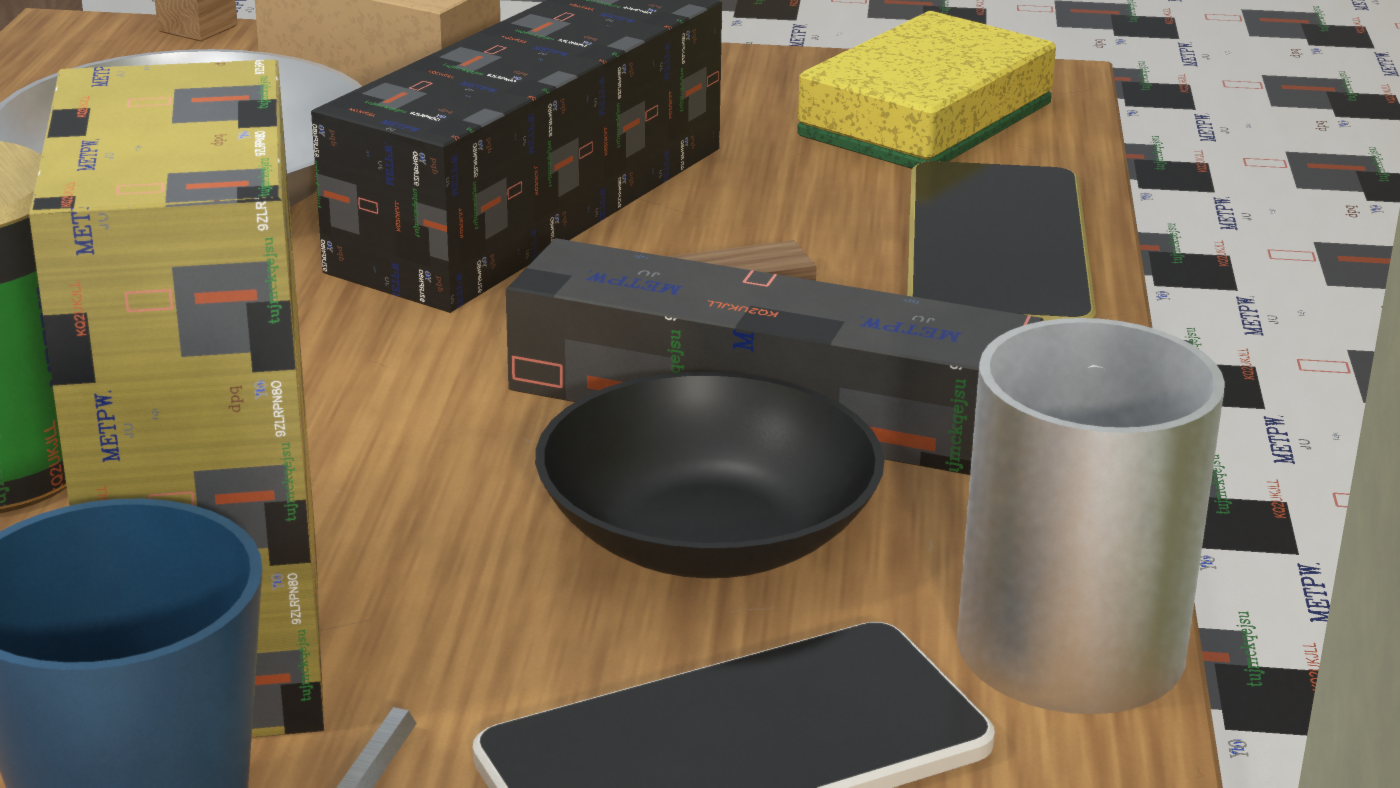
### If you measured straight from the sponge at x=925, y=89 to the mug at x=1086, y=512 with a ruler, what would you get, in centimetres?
43.3 cm

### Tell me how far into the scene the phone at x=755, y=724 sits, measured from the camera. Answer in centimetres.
66.8 cm

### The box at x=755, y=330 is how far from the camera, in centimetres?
81.3 cm

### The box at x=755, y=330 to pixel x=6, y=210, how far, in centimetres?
25.6 cm

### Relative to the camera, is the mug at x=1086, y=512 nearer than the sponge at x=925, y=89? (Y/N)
Y

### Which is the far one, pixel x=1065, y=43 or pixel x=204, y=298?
pixel x=1065, y=43

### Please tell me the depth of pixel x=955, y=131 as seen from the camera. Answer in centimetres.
105.4 cm

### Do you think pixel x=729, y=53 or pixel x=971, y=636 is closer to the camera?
pixel x=971, y=636

